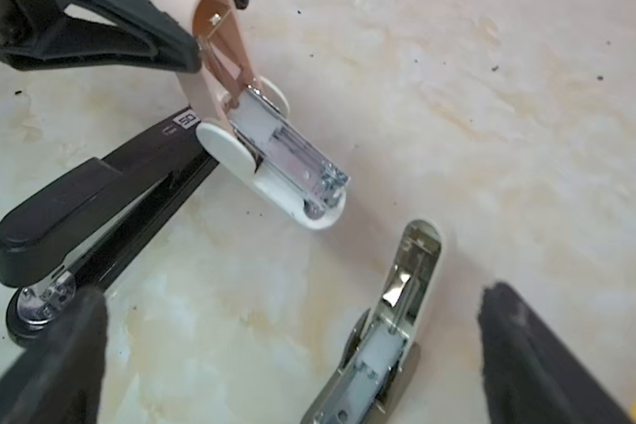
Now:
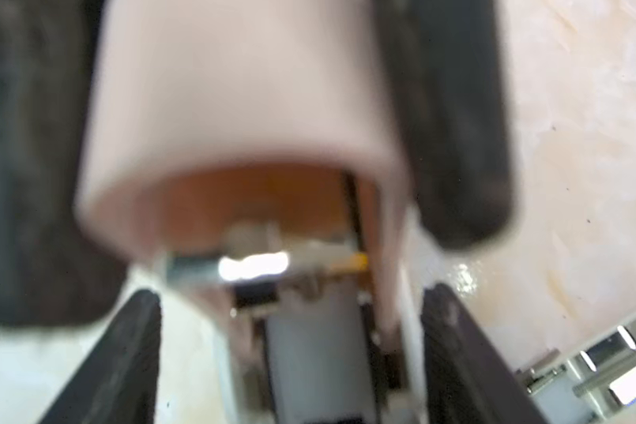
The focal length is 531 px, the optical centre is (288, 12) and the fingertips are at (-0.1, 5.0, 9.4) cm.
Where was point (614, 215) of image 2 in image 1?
[412, 191]
